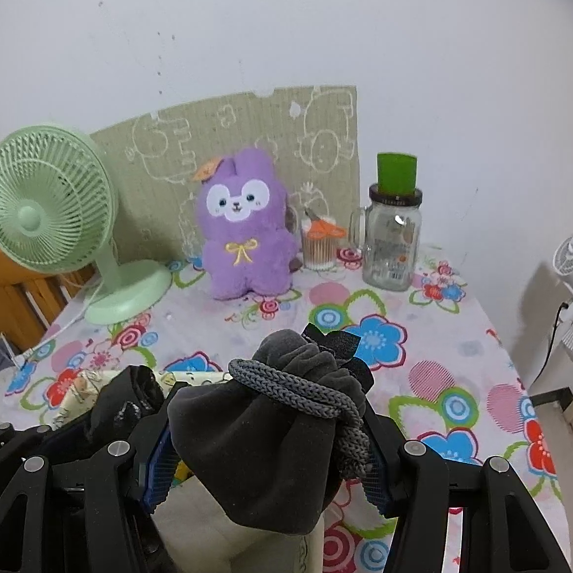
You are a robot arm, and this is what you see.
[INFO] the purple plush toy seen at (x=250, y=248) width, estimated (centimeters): 12.1
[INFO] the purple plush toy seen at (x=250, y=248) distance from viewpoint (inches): 15.7
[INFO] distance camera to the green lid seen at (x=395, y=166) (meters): 0.310
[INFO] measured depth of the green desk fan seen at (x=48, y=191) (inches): 10.3
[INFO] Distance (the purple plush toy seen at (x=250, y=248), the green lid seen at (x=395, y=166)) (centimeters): 21.7
